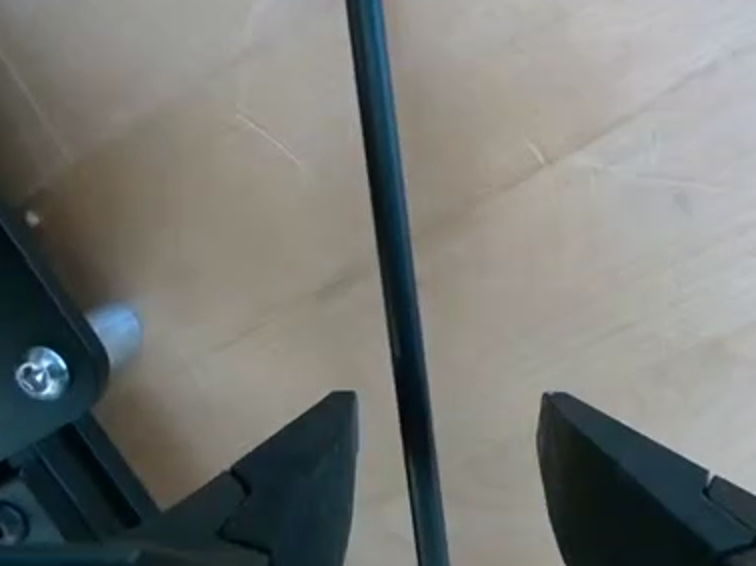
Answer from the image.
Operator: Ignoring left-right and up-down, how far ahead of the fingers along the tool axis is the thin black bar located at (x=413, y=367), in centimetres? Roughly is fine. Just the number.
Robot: 2
